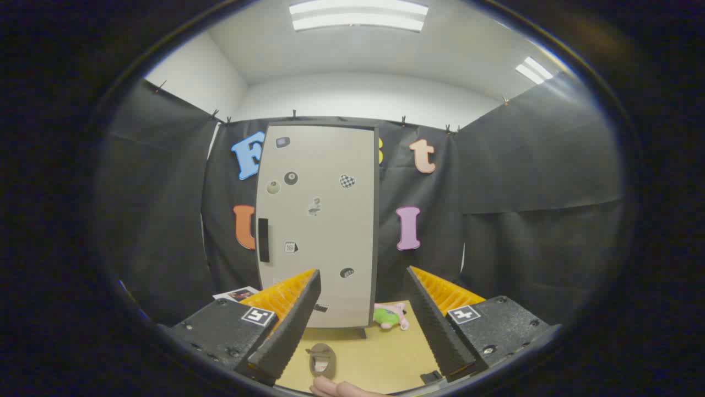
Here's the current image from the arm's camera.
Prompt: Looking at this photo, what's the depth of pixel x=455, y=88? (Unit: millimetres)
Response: 1851

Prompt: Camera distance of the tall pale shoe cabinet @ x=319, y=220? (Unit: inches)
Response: 21.2

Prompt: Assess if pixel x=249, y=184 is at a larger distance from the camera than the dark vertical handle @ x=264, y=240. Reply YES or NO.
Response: YES.

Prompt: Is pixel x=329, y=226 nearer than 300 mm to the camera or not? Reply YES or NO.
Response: NO.

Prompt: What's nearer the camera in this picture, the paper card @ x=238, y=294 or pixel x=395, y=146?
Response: paper card @ x=238, y=294

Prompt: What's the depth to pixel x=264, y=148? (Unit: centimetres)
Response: 53.2

